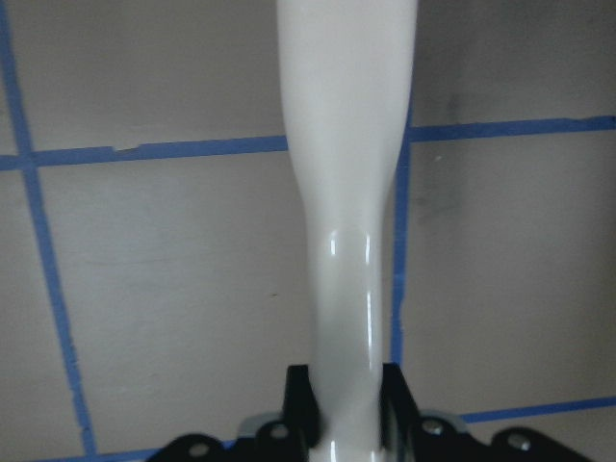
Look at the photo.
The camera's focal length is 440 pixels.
Compared with point (553, 448), is point (275, 106) farther from the camera? Write 1 for yes and 0 for no. Answer: 1
please estimate depth for point (50, 244) Answer: approx. 0.302m
what depth is point (573, 231) at Answer: approx. 0.336m
How far is point (81, 173) from where the picture was taken? Answer: approx. 0.290m
I need to know if point (549, 80) is closer than 0.2m to the camera. Write 1 for yes and 0 for no. Answer: 0
